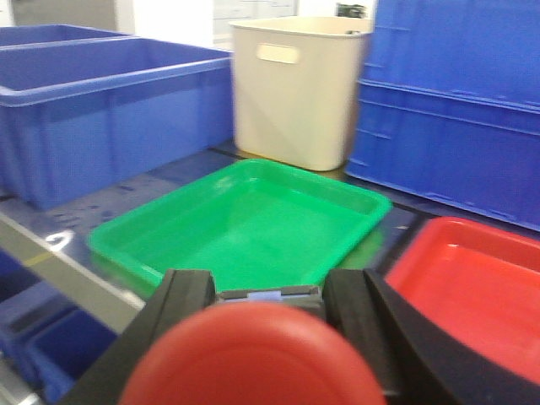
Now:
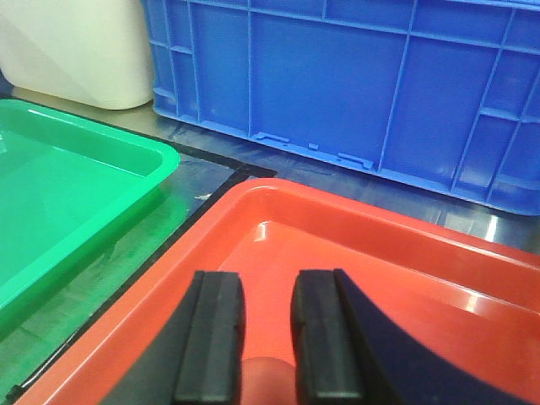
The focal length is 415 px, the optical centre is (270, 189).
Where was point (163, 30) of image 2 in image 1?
[371, 123]
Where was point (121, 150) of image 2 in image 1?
[346, 194]
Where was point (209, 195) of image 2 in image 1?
[407, 227]
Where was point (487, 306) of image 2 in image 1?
out of view
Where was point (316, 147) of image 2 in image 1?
[473, 204]
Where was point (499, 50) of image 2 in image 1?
out of view
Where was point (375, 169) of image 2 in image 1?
[517, 221]
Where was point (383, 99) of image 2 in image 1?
[528, 176]
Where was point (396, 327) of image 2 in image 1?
on the gripper
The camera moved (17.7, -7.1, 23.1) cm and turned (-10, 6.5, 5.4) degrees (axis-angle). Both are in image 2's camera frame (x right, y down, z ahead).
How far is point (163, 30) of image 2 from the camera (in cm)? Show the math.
Same point in image 1: (371, 123)
Lens distortion: small
Corrected for the turn = (371, 123) rotated by (10, -6.5, -5.4) degrees = (315, 41)
Disparity in x = 315 - 163 = 152 px
Pixels from centre = 315 - 270 = 45 px
Depth = (focal length · move right - pixels from centre · move ahead) / disparity = (415 · 17.7 - 45 · 23.1) / 152 = (7345.5 - 1039.5) / 152 = 6306 / 152 = 41.5 cm
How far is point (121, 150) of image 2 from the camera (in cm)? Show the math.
Same point in image 1: (346, 194)
Lens distortion: small
Corrected for the turn = (346, 194) rotated by (10, -6.5, -5.4) degrees = (296, 116)
Disparity in x = 296 - 121 = 175 px
Pixels from centre = 296 - 270 = 26 px
Depth = (focal length · move right - pixels from centre · move ahead) / disparity = (415 · 17.7 - 26 · 23.1) / 175 = (7345.5 - 600.6) / 175 = 6744.9 / 175 = 38.5 cm
